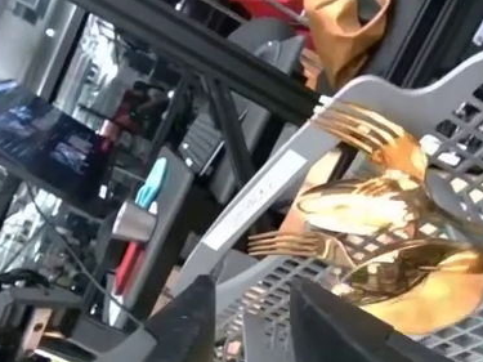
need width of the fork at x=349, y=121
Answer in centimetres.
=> About 1.8 centimetres.
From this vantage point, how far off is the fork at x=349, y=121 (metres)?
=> The camera is 0.208 metres from the fork at x=349, y=121.
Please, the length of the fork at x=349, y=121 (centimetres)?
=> That's around 5.7 centimetres.
